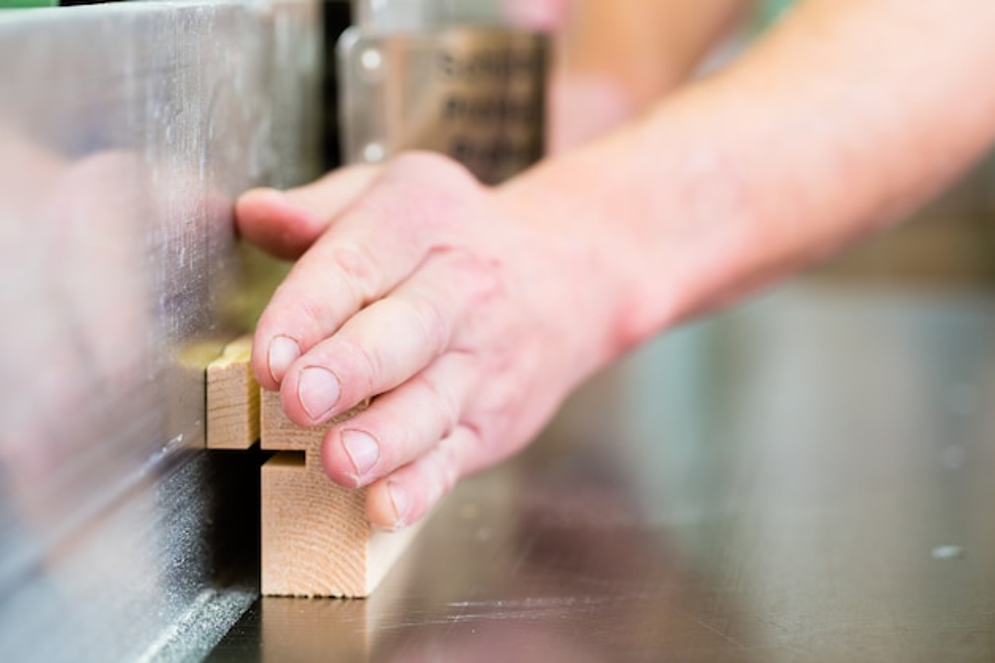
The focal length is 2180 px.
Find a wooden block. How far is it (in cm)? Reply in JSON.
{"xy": [315, 519], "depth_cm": 67.0}
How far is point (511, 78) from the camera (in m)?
0.98
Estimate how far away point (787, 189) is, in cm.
85.8
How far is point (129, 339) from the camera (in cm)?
60.5
